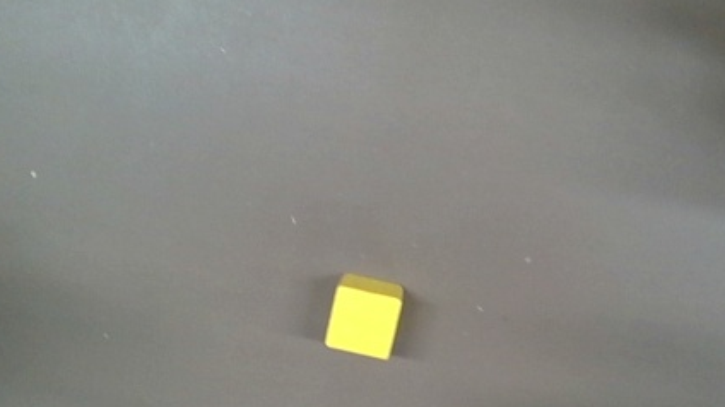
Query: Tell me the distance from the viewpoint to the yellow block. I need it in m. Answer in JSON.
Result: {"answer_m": 0.500}
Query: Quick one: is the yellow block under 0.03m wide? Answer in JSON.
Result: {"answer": false}
